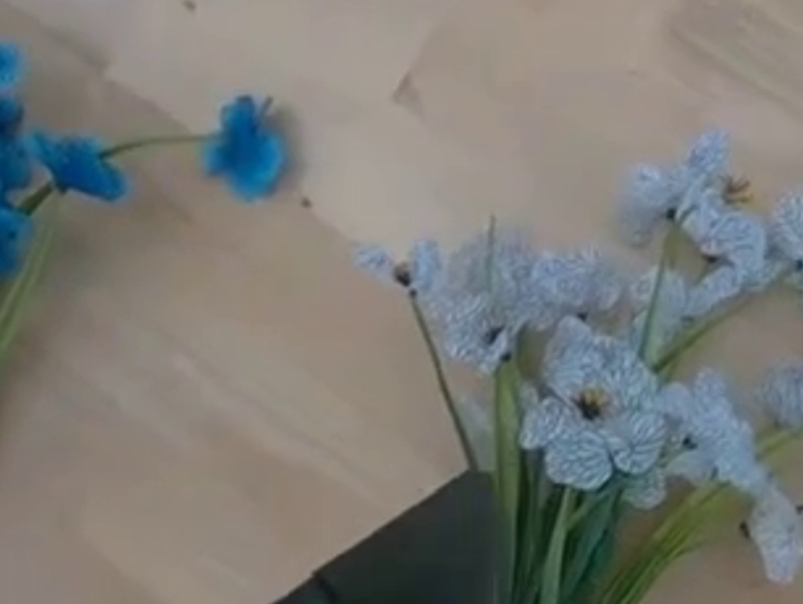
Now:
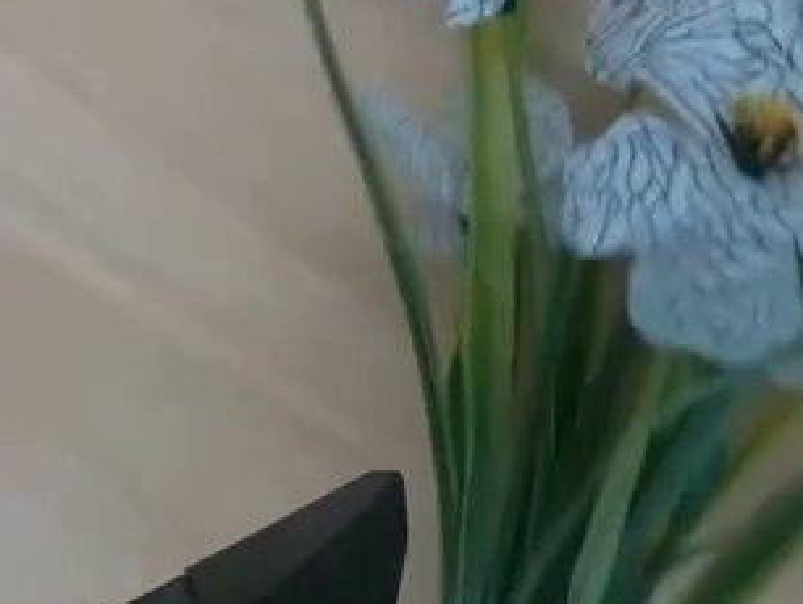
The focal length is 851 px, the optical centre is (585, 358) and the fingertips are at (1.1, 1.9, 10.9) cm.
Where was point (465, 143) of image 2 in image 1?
[493, 411]
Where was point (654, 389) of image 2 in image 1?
[565, 507]
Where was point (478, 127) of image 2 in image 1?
[497, 404]
